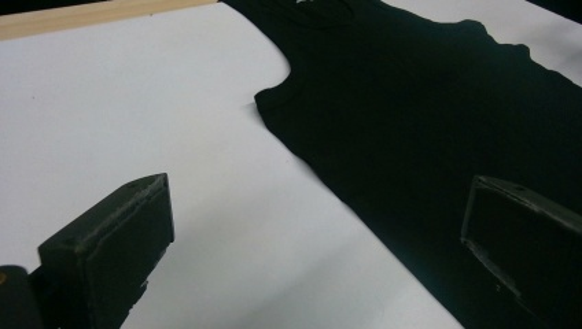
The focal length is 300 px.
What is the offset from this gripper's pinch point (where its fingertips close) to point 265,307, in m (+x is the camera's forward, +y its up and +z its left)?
(0.048, -0.071, 0.023)

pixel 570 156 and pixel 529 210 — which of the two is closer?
pixel 529 210

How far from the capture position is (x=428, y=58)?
347mm

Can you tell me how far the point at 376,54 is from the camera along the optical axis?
338mm

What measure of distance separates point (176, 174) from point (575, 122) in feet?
1.255

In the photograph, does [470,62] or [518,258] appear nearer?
[518,258]

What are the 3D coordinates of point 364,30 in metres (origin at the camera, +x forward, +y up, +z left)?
(0.371, 0.168, -0.092)

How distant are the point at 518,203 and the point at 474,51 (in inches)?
14.73

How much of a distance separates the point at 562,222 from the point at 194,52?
308 millimetres

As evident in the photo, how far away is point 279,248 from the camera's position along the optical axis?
0.602ft

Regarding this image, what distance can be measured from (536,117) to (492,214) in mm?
294

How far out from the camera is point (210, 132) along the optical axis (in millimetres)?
236

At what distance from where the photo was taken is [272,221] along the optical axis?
194 mm

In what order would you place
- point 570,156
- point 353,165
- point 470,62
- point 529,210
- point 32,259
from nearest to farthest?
point 529,210
point 32,259
point 353,165
point 570,156
point 470,62

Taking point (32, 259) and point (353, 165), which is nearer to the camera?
point (32, 259)

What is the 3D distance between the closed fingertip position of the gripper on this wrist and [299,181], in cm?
10.3

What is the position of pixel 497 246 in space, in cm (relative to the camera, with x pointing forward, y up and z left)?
(7.8, -2.2, -5.5)

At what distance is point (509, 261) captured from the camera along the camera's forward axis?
7.5 centimetres

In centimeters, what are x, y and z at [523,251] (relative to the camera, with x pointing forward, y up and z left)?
(7.1, -2.1, -5.6)

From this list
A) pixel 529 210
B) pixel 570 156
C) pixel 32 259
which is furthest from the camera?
pixel 570 156

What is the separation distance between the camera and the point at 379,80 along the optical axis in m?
0.305

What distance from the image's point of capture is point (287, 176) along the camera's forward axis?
219mm

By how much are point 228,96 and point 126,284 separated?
0.709ft

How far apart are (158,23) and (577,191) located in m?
0.427

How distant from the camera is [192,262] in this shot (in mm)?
171

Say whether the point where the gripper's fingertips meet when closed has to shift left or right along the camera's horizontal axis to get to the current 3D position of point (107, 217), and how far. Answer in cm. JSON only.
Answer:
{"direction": "left", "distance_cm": 4.9}

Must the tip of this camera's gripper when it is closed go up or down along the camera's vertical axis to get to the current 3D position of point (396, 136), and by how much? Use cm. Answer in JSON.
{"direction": "up", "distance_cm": 3.2}
